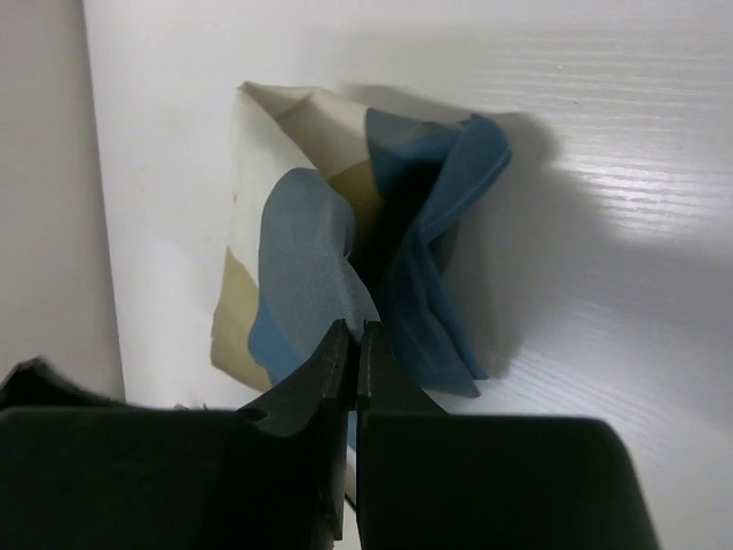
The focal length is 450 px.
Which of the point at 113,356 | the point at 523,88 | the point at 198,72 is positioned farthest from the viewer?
the point at 113,356

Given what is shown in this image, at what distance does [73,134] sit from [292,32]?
0.506 meters

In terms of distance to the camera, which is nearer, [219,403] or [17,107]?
[219,403]

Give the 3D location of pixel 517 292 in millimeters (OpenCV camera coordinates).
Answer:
(73, 11, 235)

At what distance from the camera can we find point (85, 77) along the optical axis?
2.099ft

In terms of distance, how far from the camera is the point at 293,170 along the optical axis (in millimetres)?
199

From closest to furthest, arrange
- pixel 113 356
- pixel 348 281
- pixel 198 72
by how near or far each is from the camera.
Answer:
1. pixel 348 281
2. pixel 198 72
3. pixel 113 356

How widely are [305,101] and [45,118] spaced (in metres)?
0.586

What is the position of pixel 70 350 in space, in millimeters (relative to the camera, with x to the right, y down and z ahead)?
(-499, 128, 725)

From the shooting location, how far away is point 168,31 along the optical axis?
0.442 m

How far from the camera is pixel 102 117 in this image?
2.012ft

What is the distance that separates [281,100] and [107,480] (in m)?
0.237

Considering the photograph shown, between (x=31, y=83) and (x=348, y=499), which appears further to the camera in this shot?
(x=31, y=83)

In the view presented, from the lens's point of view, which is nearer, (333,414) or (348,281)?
(333,414)

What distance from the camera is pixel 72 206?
0.671 metres

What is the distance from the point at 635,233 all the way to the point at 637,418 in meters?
0.086

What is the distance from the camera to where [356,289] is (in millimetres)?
151

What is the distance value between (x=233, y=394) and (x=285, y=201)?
36.5 centimetres

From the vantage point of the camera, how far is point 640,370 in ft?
0.656

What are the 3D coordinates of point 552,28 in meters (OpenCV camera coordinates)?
(0.079, -0.109, 0.200)

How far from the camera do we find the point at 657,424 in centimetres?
19.9

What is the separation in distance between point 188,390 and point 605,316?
531 millimetres

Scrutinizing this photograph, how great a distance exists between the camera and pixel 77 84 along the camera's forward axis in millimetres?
635
